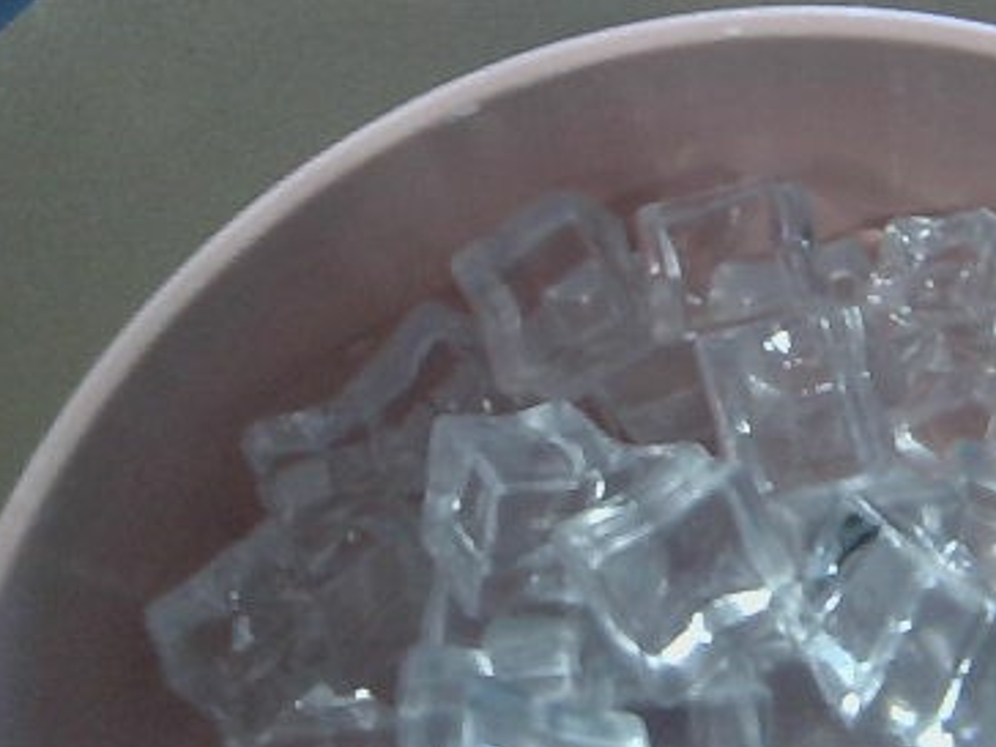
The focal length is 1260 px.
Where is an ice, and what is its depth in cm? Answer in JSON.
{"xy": [731, 247], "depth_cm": 18.7}
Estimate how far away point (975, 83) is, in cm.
15.3
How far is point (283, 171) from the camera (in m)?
0.240
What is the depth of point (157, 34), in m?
0.241
